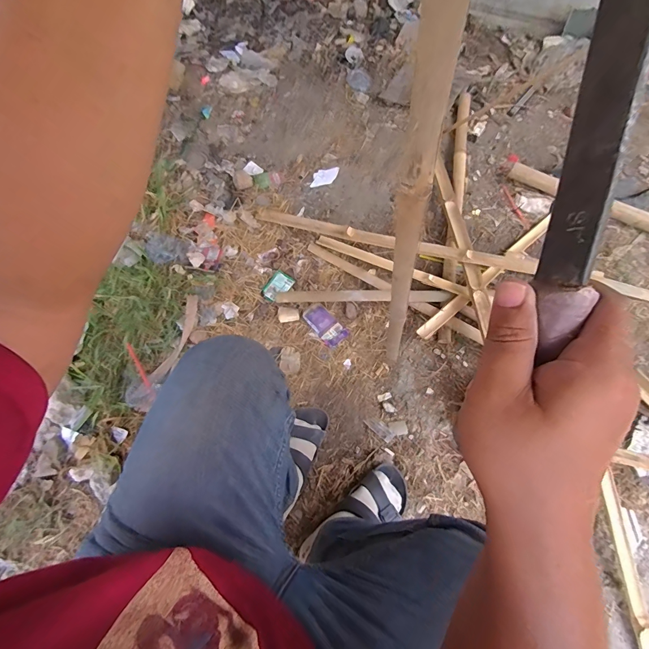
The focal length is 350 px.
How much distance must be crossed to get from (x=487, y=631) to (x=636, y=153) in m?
1.480

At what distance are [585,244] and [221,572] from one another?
37.8cm

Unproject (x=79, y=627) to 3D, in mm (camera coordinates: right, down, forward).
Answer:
(-143, 177, 202)

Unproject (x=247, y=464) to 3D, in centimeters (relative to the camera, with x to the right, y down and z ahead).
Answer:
(-9.5, 17.2, 42.5)

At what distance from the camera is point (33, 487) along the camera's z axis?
0.746 m

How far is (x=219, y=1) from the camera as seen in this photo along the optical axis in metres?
1.464

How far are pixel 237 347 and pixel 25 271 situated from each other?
30.0 centimetres

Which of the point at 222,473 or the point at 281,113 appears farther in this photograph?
the point at 281,113

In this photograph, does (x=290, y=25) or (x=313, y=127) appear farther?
(x=290, y=25)

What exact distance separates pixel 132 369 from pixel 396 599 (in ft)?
2.477

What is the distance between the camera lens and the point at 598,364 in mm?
158

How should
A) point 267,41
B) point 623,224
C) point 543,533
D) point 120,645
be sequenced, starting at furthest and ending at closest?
point 267,41
point 623,224
point 120,645
point 543,533

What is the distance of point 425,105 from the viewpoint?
0.251m

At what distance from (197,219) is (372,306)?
0.585 metres

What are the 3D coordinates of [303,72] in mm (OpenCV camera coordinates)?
(-78, -954, 1312)

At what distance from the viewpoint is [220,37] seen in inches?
53.35

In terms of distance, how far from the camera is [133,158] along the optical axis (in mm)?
178

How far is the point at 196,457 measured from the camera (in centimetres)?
40.6

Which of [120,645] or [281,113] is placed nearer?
[120,645]

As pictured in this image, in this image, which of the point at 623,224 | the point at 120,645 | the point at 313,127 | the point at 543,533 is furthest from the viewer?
the point at 313,127

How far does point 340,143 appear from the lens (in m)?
1.158

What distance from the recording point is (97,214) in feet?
0.593

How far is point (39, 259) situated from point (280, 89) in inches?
54.20
